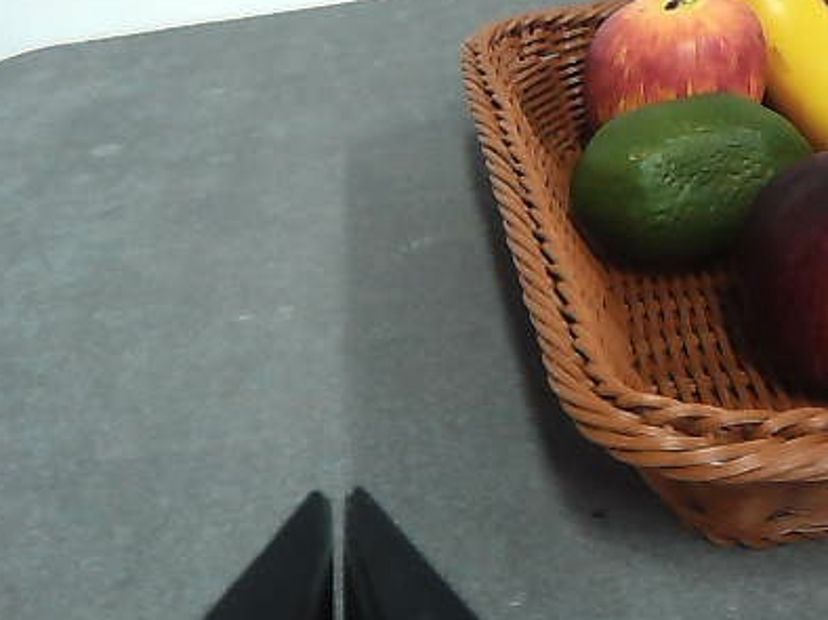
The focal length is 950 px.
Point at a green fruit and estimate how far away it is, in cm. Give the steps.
Position in the image: (667, 181)
Edges: (606, 254), (743, 96)
Apparent span = √((743 - 606)² + (254 - 96)²) = 209 px
Real span ≈ 7.0 cm
Depth = focal length · real span / apparent span = 950 · 7.0 / 209 = 31.8 cm
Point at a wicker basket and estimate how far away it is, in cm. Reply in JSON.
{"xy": [759, 465], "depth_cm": 20.1}
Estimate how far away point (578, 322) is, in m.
0.241
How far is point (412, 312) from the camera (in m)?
0.361
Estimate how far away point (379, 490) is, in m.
0.286
